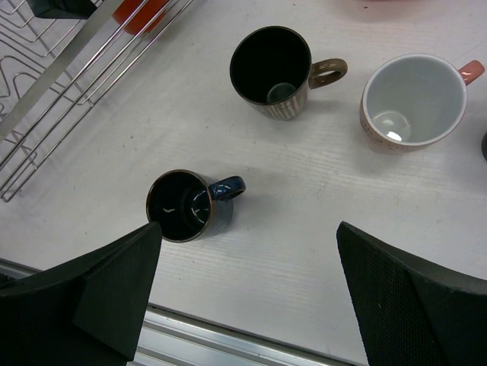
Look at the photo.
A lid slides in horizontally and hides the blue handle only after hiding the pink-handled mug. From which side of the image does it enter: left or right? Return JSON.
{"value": "right"}
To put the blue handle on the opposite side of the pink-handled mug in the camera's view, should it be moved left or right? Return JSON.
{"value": "right"}
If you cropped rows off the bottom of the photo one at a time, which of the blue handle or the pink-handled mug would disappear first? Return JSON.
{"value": "the blue handle"}
